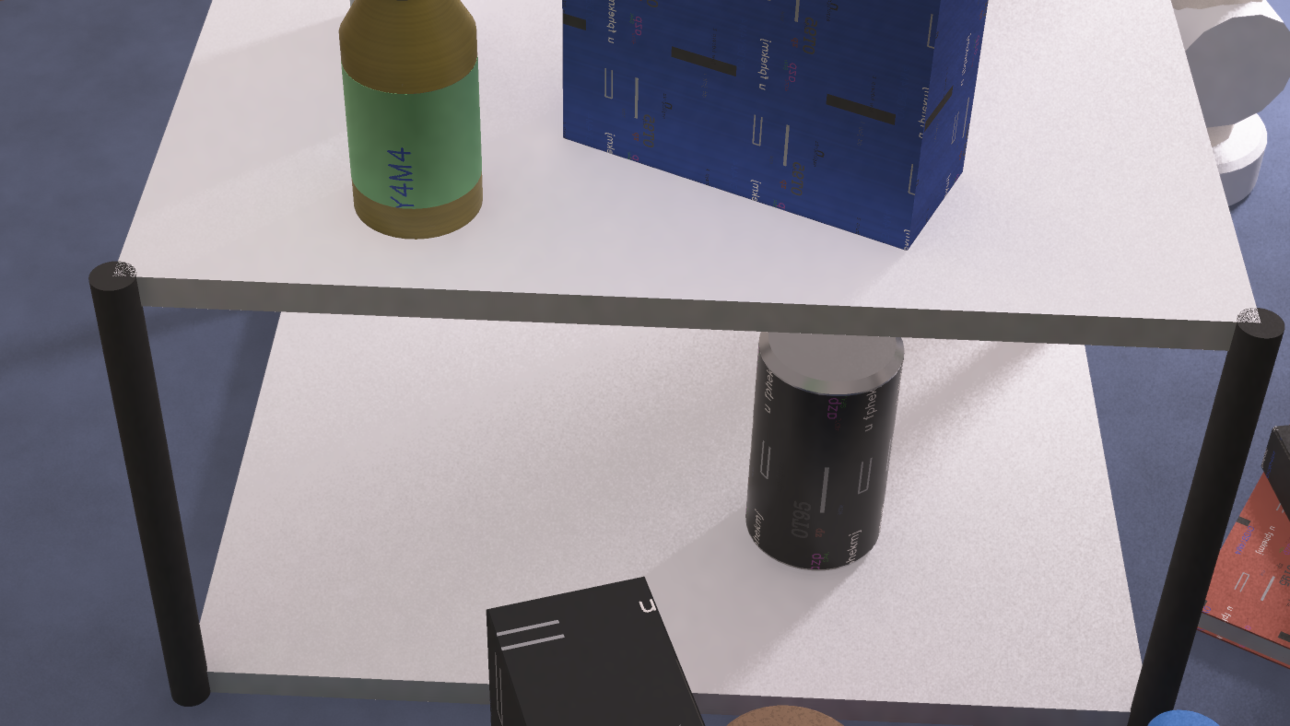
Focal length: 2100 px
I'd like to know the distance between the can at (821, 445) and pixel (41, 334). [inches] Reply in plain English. The real-world distance between the can at (821, 445) and pixel (41, 334) is approximately 18.1 inches.
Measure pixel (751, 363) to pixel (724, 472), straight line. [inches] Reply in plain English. The vector from pixel (751, 363) to pixel (724, 472) has a length of 3.3 inches.
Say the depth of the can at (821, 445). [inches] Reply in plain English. The distance between the lens and the can at (821, 445) is 37.4 inches.
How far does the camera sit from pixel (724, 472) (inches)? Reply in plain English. In camera coordinates, pixel (724, 472) has a depth of 41.7 inches.
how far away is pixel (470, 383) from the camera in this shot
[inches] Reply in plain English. In camera coordinates, pixel (470, 383) has a depth of 43.5 inches.
